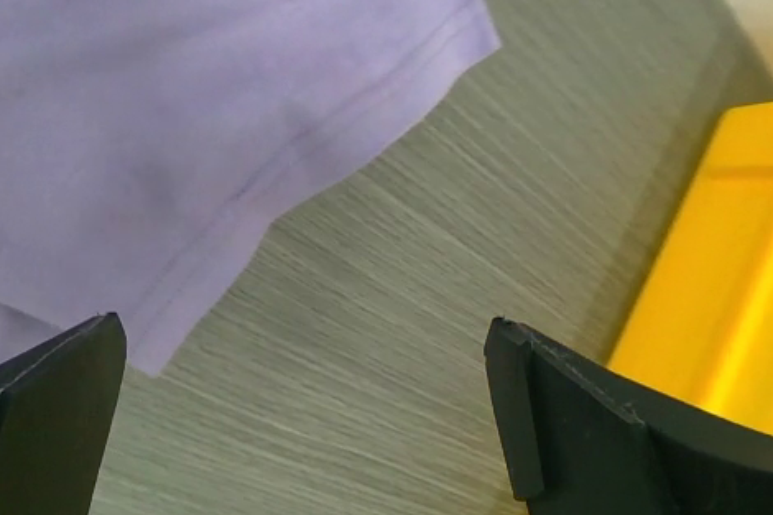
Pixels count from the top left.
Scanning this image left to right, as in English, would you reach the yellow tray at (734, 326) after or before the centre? After
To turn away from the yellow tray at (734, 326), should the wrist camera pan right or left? Left
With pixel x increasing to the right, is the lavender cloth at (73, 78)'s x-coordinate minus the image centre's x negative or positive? Negative
